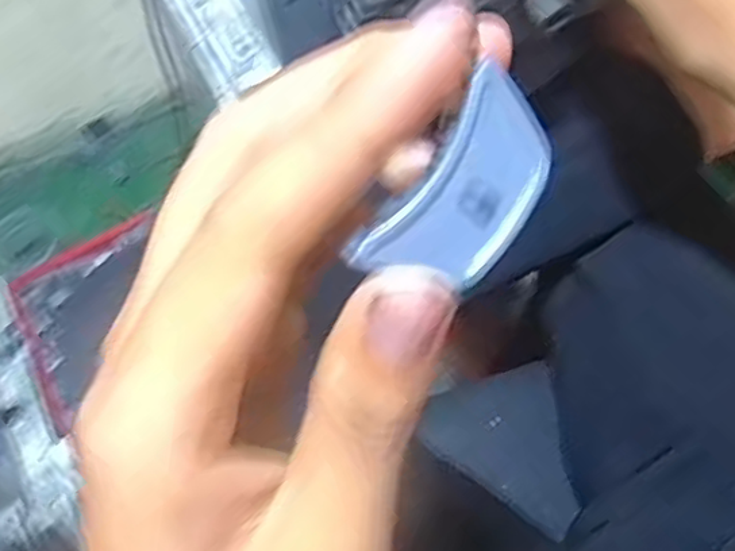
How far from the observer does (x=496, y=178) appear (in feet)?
0.417

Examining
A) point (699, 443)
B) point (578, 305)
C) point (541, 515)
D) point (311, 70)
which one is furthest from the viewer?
point (541, 515)

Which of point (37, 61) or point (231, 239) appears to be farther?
point (37, 61)

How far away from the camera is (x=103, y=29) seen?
1.269m

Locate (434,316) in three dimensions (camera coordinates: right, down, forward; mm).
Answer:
(11, 7, 123)

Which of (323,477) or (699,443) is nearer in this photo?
(323,477)

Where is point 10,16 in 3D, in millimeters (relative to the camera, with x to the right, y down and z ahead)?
(-566, -410, 1201)

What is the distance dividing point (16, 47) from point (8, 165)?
0.232 m

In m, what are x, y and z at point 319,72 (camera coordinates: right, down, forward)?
(-0.009, -0.037, 0.139)

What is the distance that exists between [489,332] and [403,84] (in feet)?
1.743

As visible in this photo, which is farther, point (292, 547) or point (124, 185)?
point (124, 185)

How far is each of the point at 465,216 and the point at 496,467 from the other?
53.0 centimetres

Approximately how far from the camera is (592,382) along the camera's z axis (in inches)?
21.14

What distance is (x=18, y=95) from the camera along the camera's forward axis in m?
1.307

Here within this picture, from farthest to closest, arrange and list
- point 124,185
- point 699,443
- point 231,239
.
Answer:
point 124,185 → point 699,443 → point 231,239

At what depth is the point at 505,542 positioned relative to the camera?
0.471 meters

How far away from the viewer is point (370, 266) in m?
0.123

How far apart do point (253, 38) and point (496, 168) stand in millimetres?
507

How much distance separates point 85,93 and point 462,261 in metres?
1.369

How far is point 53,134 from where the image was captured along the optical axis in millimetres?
1382

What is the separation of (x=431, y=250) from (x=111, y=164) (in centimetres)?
139.4

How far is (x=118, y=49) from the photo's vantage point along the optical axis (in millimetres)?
1300

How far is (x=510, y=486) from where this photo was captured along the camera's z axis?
0.616 meters
